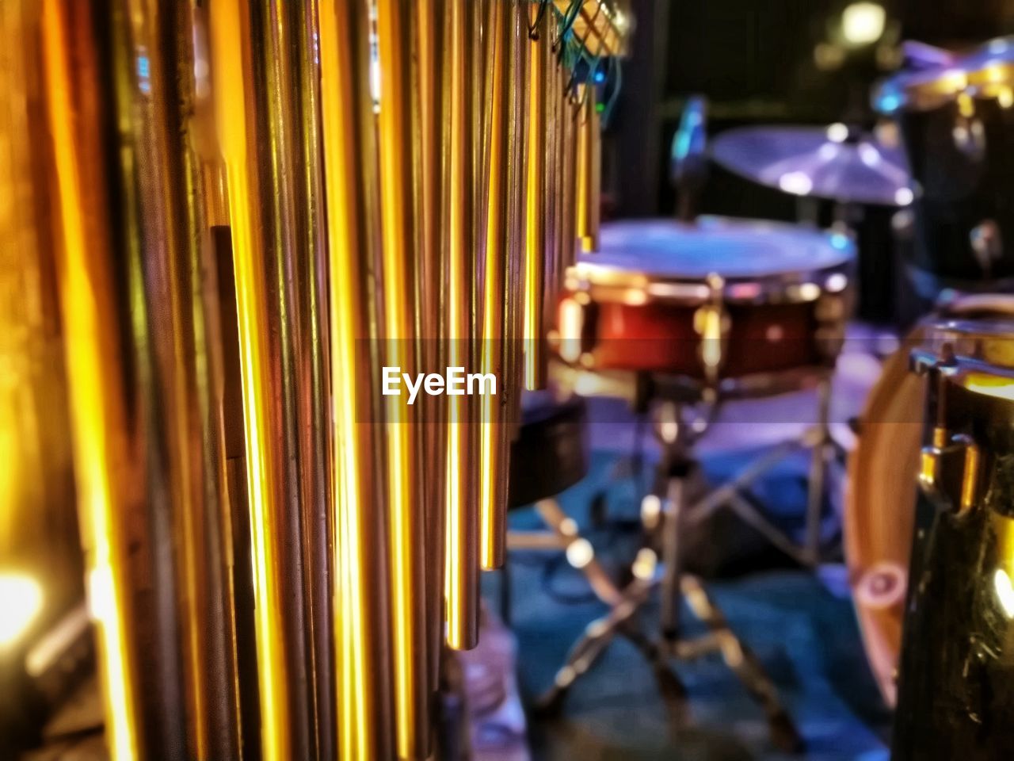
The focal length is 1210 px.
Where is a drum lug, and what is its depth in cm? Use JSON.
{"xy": [945, 445], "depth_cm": 103.9}
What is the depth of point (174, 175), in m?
0.764
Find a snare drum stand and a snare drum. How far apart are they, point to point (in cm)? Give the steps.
Snare drum stand: pixel (673, 597), depth ~ 163.3 cm
Snare drum: pixel (706, 298), depth ~ 145.6 cm
Difference in the image plane ~ 39.0 cm
Depth difference = 163.3 - 145.6 = 17.7 cm
Distance = sqrt(difference in the image plane**2 + depth difference**2) = sqrt(39.0**2 + 17.7**2) = 42.8 cm
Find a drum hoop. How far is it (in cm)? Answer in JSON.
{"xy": [699, 288], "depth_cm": 145.6}
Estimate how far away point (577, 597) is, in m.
1.841
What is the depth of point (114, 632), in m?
0.750
